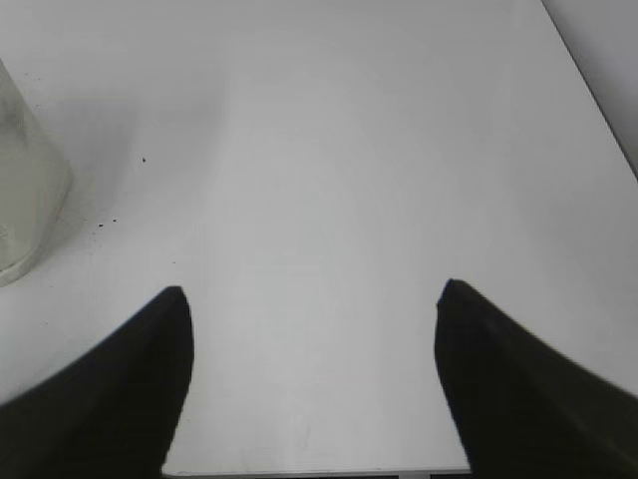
Prompt: Work out which of the surface at (338, 127) and the surface at (395, 381) is closer to the camera.
Response: the surface at (395, 381)

Prompt: Which of the surface at (166, 103) and the surface at (169, 241) is at the greater distance from the camera?
Response: the surface at (166, 103)

Prompt: Let me know whether the surface at (399, 234) is farther from the camera than 20 cm. Write 1 for yes and 0 for no.
Response: 1

Prompt: What distance is the surface at (603, 300) from the camera at?
Response: 36.2 cm

Prompt: Could you estimate how far the surface at (129, 55) is from the camera?
Response: 53.8 cm

